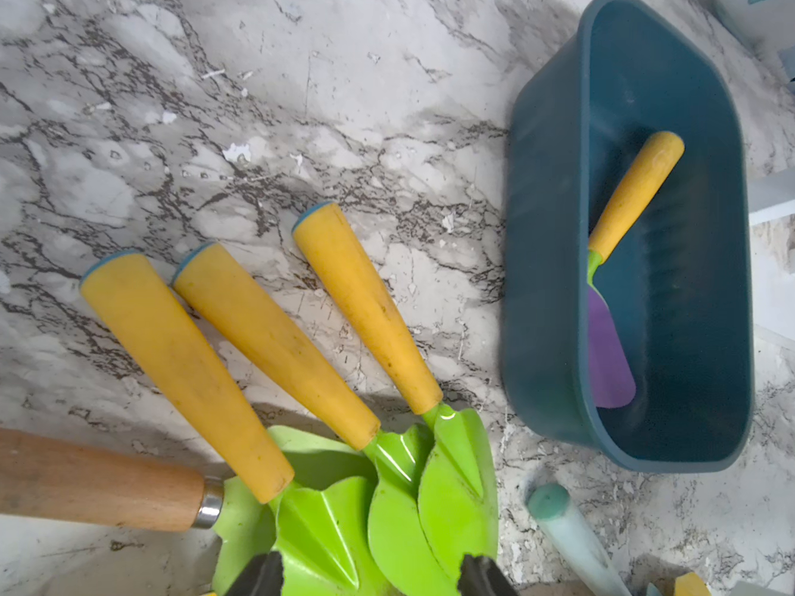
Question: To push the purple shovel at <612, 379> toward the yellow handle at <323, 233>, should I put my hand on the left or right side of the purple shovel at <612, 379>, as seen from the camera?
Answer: right

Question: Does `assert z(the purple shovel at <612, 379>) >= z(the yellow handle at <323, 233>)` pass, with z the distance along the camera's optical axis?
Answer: yes

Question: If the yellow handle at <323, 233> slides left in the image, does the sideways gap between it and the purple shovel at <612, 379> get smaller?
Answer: no

